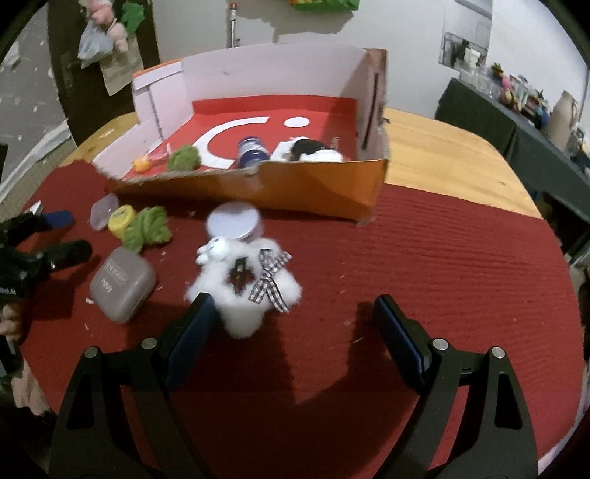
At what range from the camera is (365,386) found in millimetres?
99

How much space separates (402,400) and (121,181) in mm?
247

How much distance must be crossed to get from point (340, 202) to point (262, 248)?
2.33 inches

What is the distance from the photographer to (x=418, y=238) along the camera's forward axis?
0.162m

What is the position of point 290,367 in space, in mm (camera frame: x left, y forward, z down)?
(4, 105, 62)

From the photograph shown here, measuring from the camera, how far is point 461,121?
73.1 cm

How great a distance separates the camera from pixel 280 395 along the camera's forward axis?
3.74 inches

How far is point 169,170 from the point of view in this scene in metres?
0.176

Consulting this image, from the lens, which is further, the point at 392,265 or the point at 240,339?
the point at 392,265

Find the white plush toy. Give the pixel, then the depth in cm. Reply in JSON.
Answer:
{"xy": [245, 283], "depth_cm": 12.2}

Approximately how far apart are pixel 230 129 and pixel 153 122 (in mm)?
109

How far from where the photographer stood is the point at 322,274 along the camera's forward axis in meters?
0.140

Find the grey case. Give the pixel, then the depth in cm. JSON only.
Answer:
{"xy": [122, 283], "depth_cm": 10.9}

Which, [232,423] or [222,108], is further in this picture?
[222,108]

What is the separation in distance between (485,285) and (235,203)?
0.211 meters

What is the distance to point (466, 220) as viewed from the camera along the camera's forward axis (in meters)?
0.178

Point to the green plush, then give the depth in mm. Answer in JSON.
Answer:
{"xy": [146, 227], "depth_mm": 133}

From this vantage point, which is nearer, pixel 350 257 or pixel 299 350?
pixel 299 350

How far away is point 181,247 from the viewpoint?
0.148 metres

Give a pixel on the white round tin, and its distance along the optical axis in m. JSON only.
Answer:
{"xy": [235, 221], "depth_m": 0.145}

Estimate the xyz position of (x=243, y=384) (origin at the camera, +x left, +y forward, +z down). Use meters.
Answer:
(0.027, 0.097, 0.070)

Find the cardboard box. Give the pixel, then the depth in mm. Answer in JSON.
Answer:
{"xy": [295, 187], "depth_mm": 136}

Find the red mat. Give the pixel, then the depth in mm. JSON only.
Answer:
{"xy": [441, 275], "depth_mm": 143}
